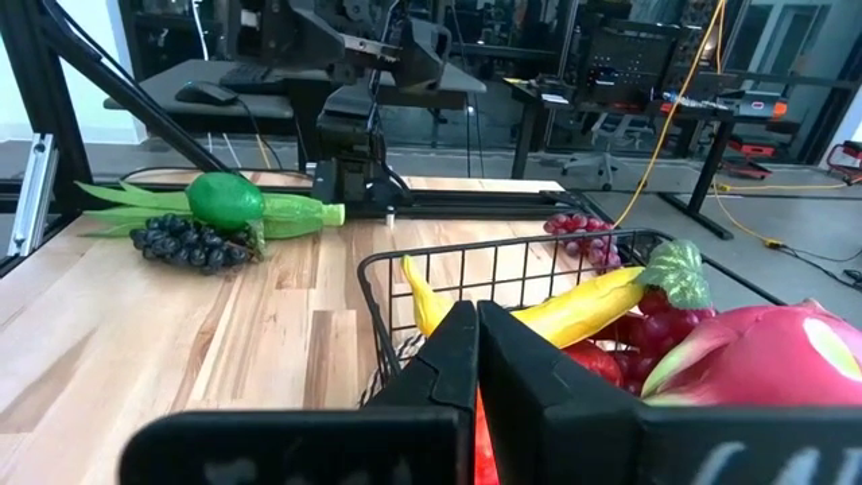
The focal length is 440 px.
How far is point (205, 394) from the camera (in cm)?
34.2
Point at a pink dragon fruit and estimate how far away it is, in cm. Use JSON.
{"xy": [768, 356], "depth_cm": 22.2}
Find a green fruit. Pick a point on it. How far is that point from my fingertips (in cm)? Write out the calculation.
Where the fingertips would meet: pixel (481, 316), depth ≈ 10.9 cm
Green fruit: pixel (225, 200), depth ≈ 48.0 cm
Ahead = object depth − fingertip depth = 48.0 − 10.9 = 37.1 cm
Right of the fingertips ≈ -24.7 cm
Down from the fingertips ≈ -6.5 cm
Total distance = √(ahead² + right² + down²) = √(37.1² + (-24.7)² + (-6.5)²) = 45.0 cm
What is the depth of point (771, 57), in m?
3.561
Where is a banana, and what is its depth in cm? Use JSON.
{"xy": [582, 310], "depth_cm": 31.6}
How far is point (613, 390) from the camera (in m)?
0.063
